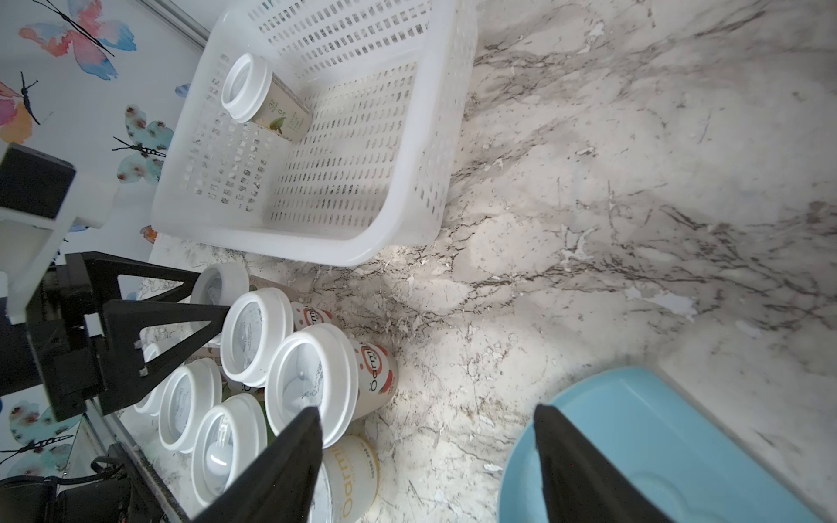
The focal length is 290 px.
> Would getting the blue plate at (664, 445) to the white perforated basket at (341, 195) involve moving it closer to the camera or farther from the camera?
Farther
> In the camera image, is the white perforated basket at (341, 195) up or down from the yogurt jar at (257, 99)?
Down
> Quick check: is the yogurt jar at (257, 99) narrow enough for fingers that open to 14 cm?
Yes
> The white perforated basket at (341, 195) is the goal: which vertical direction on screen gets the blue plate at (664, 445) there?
Up
